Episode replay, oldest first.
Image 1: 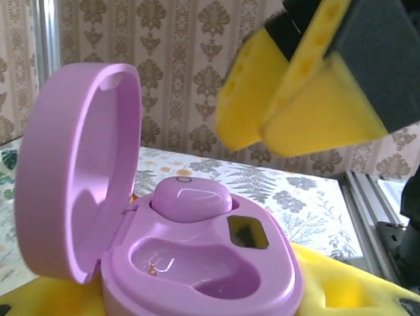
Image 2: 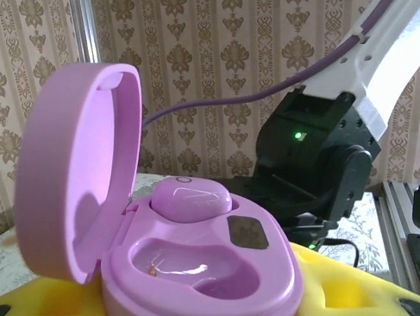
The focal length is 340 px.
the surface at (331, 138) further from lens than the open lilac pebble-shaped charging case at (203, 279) yep
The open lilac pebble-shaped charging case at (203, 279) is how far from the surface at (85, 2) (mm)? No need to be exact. 921
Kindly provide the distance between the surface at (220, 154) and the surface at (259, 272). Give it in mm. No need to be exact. 812
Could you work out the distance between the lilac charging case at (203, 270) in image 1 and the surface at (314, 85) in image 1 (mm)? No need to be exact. 72
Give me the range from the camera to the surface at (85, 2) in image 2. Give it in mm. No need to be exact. 822
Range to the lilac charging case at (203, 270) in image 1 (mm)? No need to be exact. 69
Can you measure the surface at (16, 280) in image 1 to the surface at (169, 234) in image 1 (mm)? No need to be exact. 357
